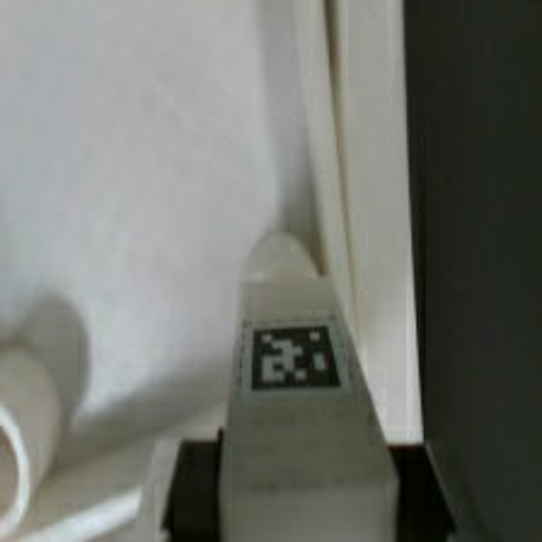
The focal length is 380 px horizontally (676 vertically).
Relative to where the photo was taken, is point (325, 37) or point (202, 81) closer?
point (325, 37)

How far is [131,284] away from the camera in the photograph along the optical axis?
6.11 inches

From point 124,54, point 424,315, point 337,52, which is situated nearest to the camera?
point 337,52

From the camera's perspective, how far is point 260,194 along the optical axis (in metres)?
0.152

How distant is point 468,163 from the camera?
0.514ft

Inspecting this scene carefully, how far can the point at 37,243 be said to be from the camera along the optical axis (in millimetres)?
151

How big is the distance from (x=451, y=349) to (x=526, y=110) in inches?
2.46

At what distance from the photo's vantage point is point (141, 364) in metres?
0.160

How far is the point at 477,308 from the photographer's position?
16.6 centimetres

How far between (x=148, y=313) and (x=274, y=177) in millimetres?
60

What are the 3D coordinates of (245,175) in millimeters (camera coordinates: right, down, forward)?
(-12, -20, 151)

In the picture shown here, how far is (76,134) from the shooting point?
14.6cm

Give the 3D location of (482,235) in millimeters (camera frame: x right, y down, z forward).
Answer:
(87, -7, 161)

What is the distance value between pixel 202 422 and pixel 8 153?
9.5 cm

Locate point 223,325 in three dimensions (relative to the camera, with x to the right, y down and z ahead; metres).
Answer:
(-0.021, 0.014, 0.159)

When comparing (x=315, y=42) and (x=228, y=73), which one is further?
(x=228, y=73)

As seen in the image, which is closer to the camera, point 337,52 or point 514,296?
point 337,52

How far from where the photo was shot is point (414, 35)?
149 mm

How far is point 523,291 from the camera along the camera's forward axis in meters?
0.165

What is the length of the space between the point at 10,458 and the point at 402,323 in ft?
0.492

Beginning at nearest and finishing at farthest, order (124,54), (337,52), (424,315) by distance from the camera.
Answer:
(337,52) → (124,54) → (424,315)

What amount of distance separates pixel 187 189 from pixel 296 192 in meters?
0.043
